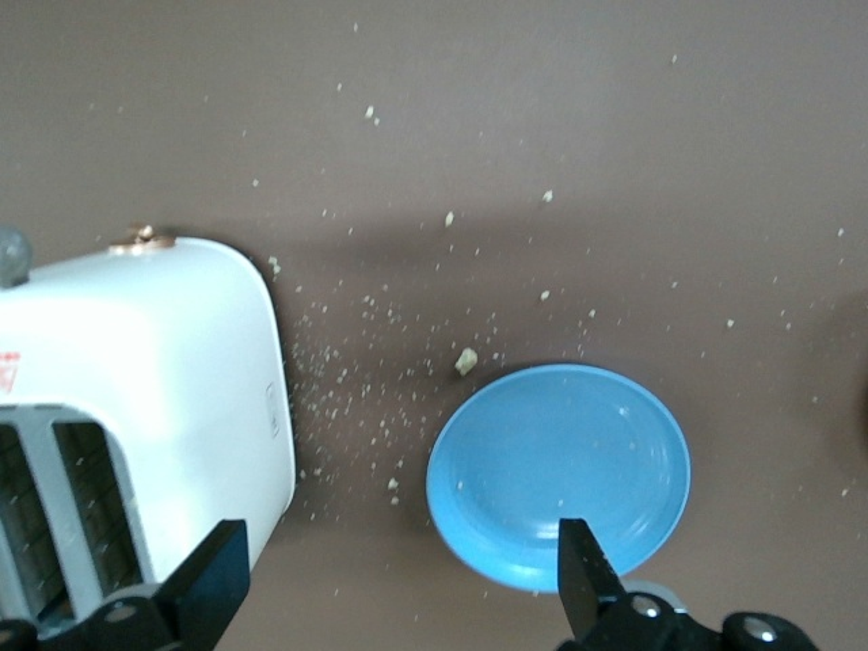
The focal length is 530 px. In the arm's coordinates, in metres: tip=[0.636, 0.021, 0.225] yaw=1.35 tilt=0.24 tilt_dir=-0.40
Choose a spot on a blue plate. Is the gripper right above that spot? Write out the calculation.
Blue plate: pixel (559, 441)
Going straight down, the gripper lands at: (437, 313)
Offset right in the picture ≈ 0.093 m
Offset up in the picture ≈ -0.102 m
Picture right, in the arm's axes = (cos(yaw), sin(yaw)) = (cos(1.35), sin(1.35)) = (0.219, 0.976)
Picture up, in the arm's axes = (-sin(yaw), cos(yaw)) = (-0.976, 0.219)
Move = offset right × picture right + offset up × picture up = 0.093 × (0.219, 0.976) + (-0.102) × (-0.976, 0.219) = (0.120, 0.068) m
New position = tip + move = (0.636, 0.021) + (0.120, 0.068) = (0.756, 0.089) m
Length of the move = √(0.120² + 0.068²) = 0.138 m
Lined up (within 0.02 m)? 0.138 ≥ 0.02, so no
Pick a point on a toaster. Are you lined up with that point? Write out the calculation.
Toaster: pixel (145, 430)
Going straight down, the gripper lands at: (437, 313)
Offset right in the picture ≈ -0.128 m
Offset up in the picture ≈ -0.007 m
Picture right, in the arm's axes = (cos(yaw), sin(yaw)) = (cos(1.35), sin(1.35)) = (0.219, 0.976)
Picture up, in the arm's axes = (-sin(yaw), cos(yaw)) = (-0.976, 0.219)
Move = offset right × picture right + offset up × picture up = -0.128 × (0.219, 0.976) + (-0.007) × (-0.976, 0.219) = (-0.021, -0.126) m
New position = tip + move = (0.636, 0.021) + (-0.021, -0.126) = (0.615, -0.105) m
Length of the move = √((-0.021)² + (-0.126)²) = 0.128 m
Lined up (within 0.02 m)? 0.128 ≥ 0.02, so no
